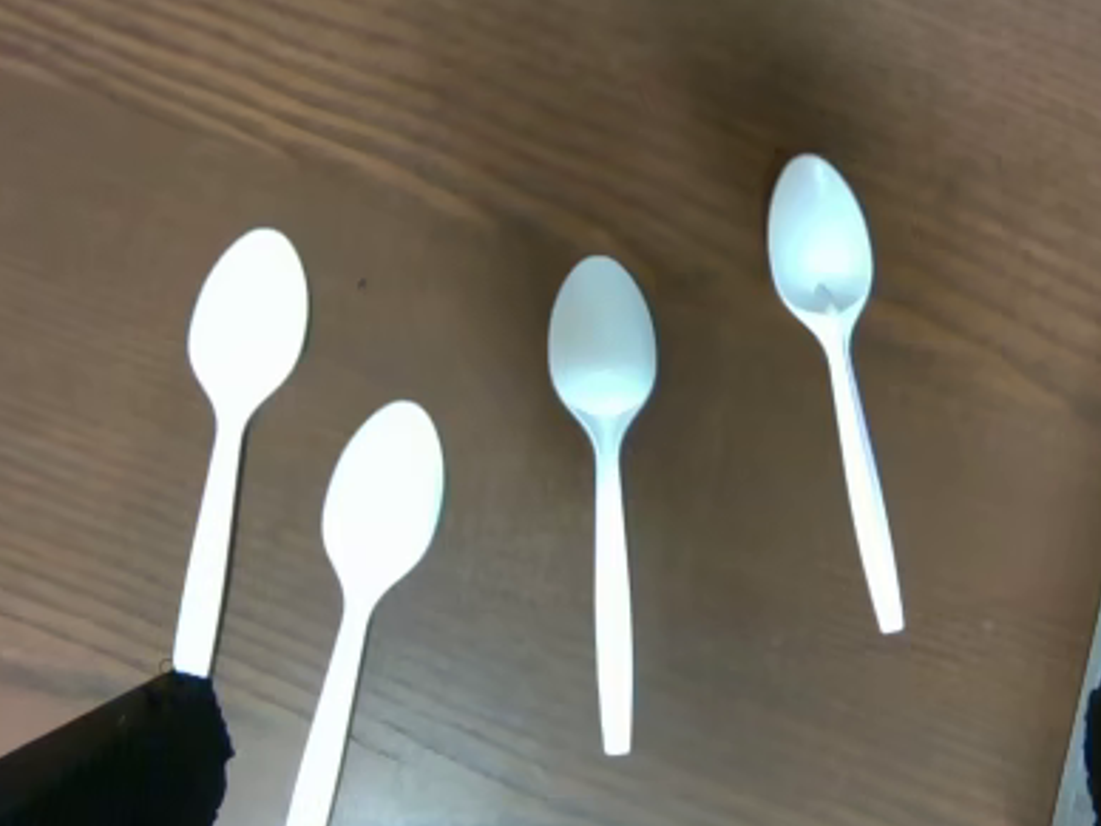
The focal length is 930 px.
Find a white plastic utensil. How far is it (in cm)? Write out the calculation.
Location: (818, 217)
Edges: (806, 154), (868, 592)
Size in the image = √((868 − 806)² + (592 − 154)²) = 442 px
Real size ≈ 15.8 cm
Depth = focal length × real size ÷ size in the image = 930 × 15.8 ÷ 442 = 33.2 cm
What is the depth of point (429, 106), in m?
0.334
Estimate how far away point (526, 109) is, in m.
0.338
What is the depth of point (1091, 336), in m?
0.345
